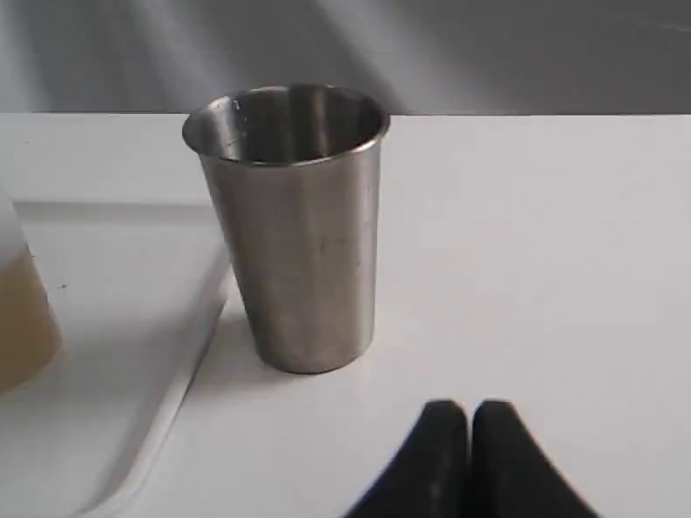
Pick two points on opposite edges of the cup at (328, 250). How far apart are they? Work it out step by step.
Physical size ≈ 13.5 cm
Endpoints: (272, 86), (363, 350)
Size in pixels = √((363 - 272)² + (350 - 86)²) = 279 px
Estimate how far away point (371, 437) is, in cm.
34.8
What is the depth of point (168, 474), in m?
0.326
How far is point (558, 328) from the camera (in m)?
0.420
